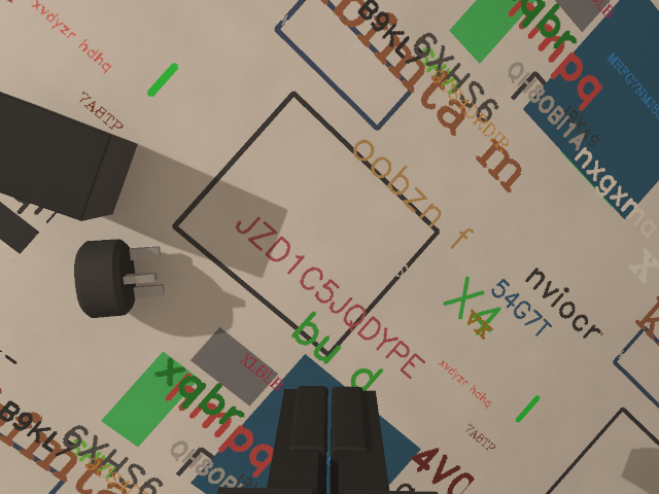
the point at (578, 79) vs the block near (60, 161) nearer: The block near (60, 161).
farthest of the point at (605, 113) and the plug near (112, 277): The point at (605, 113).
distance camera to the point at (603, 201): 0.33 m.
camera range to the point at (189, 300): 0.29 m.
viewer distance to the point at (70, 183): 0.23 m.
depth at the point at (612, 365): 0.35 m.
